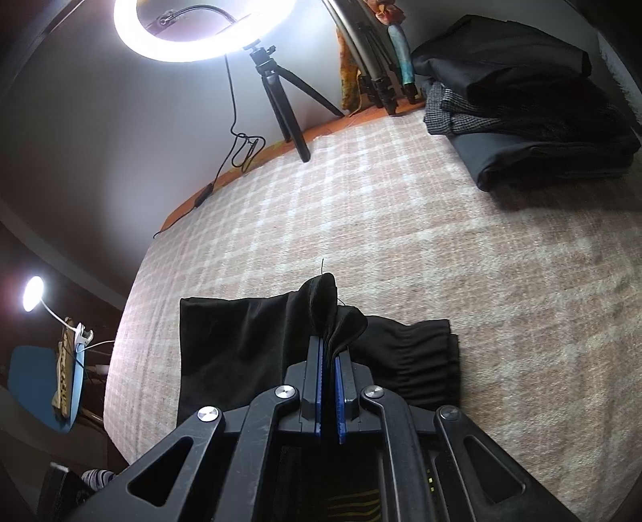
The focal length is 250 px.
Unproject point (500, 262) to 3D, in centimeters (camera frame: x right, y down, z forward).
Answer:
(13.2, -1.0, 14.9)

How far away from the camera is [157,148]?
0.428 metres

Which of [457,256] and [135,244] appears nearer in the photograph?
[457,256]

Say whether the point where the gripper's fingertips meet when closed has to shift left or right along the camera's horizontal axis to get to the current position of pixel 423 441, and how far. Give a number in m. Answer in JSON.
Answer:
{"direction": "right", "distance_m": 0.029}

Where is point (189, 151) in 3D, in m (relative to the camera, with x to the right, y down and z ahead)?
(-0.296, -0.275, 0.442)

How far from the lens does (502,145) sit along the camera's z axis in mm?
140

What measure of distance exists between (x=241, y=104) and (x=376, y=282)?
39.9 centimetres

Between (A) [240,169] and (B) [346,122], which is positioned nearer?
(B) [346,122]

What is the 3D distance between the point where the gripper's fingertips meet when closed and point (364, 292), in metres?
0.076

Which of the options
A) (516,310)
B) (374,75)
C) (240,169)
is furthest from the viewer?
(240,169)

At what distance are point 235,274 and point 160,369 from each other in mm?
182

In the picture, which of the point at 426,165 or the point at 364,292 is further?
the point at 426,165

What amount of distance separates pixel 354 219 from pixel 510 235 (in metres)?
0.148

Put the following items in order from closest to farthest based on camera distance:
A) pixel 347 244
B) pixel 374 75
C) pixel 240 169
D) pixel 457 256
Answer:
pixel 457 256
pixel 347 244
pixel 374 75
pixel 240 169

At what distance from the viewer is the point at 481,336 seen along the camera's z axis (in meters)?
0.134

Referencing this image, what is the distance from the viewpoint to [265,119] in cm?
38.3

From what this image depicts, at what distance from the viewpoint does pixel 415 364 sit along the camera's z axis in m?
0.117

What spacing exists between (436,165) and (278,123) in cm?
31.1

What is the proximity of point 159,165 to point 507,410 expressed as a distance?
727 millimetres

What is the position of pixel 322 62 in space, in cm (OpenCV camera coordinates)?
(-0.1, -36.0, 30.5)

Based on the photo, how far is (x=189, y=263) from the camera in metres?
0.363

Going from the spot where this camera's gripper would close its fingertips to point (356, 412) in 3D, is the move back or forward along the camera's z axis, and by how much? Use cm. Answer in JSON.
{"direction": "back", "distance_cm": 6.1}

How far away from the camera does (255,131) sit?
0.402m

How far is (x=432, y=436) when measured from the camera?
0.183ft

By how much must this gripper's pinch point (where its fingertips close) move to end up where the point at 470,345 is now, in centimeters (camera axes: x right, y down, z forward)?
(9.4, 0.9, 0.6)

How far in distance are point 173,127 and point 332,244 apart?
459 millimetres

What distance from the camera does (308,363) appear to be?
0.303 ft
